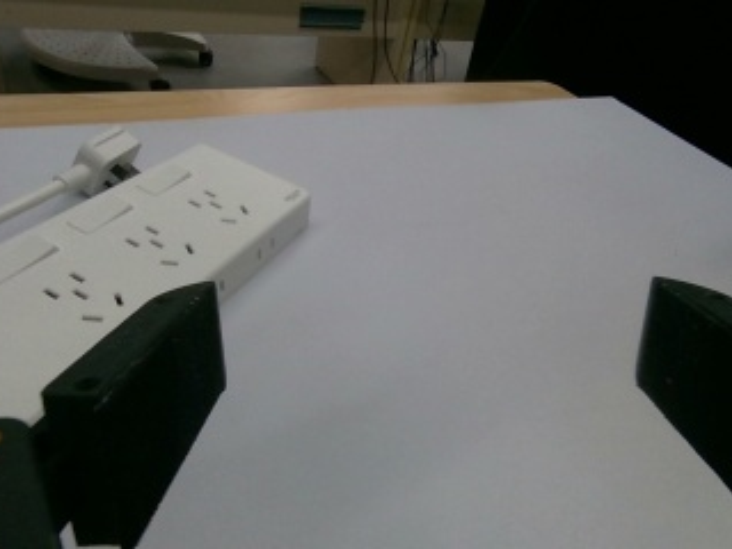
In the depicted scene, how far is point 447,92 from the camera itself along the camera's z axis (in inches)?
23.68

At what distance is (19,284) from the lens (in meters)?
0.21

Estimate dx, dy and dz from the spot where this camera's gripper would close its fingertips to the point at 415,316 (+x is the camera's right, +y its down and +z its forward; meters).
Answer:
(0.015, 0.016, 0.166)

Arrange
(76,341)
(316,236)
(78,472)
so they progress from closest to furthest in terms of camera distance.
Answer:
(78,472) → (76,341) → (316,236)

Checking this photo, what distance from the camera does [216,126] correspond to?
39.3 centimetres

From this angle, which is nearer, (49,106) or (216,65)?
(49,106)

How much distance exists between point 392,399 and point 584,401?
4.09 inches

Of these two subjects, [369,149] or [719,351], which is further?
[369,149]

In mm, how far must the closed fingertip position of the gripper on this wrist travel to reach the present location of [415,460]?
124

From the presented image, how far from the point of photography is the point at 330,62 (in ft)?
6.85

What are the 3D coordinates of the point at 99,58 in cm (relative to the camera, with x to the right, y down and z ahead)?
(-85.6, -69.6, 160.7)

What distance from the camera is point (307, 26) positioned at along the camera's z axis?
1.50 meters

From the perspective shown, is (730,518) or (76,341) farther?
(730,518)

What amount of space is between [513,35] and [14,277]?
4.885 feet

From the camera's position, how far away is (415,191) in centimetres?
38.0

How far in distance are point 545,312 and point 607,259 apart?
93 mm

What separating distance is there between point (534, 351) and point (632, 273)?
13.0cm

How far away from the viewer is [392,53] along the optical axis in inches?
66.28

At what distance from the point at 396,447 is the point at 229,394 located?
7.7 cm

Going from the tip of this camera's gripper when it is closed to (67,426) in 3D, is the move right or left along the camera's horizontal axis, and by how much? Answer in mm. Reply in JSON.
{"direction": "left", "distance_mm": 49}

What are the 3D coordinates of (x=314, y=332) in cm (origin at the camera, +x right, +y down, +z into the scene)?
(-2.6, 3.0, 25.7)

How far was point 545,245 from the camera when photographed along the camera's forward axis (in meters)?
0.36

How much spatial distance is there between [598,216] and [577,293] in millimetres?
114

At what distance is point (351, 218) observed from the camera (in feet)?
1.11

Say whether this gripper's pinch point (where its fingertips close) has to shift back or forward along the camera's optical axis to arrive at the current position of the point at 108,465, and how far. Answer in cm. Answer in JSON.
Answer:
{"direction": "back", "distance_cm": 4.9}

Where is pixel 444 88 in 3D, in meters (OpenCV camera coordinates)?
(0.098, -0.231, 0.613)

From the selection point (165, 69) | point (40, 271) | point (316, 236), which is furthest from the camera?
point (165, 69)
